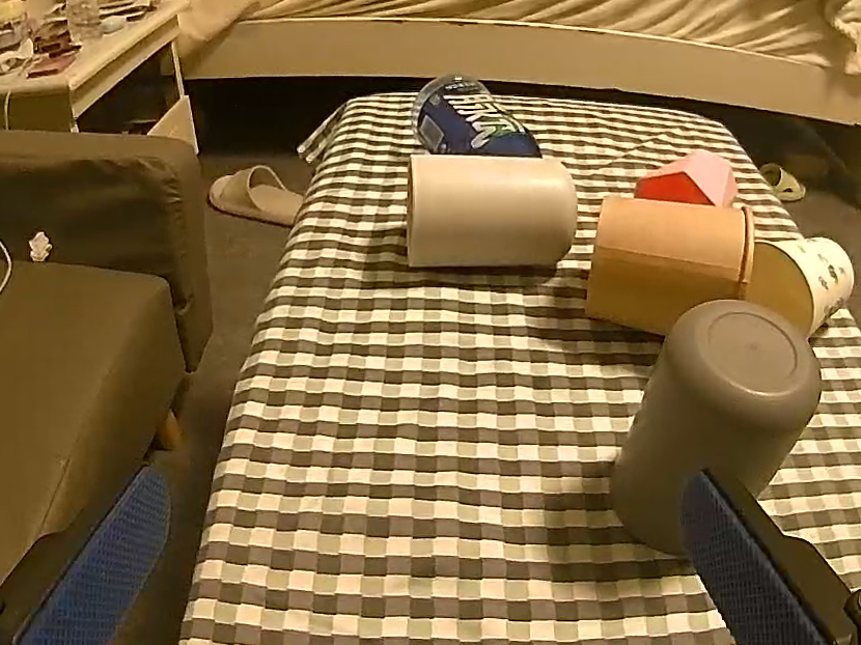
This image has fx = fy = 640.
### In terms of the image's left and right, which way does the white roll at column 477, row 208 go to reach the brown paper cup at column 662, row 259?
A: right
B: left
A: right

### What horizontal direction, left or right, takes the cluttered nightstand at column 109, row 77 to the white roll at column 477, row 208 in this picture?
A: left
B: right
B: right

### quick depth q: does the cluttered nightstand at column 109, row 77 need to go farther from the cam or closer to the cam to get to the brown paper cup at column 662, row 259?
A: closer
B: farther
A: closer

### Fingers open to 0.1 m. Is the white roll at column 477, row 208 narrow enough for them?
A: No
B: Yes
B: Yes

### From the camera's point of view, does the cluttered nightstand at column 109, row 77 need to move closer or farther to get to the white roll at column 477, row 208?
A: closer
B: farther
A: closer

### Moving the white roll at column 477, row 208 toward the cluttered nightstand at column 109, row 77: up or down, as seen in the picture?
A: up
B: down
A: up

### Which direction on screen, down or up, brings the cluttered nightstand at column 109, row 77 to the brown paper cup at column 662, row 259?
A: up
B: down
B: down

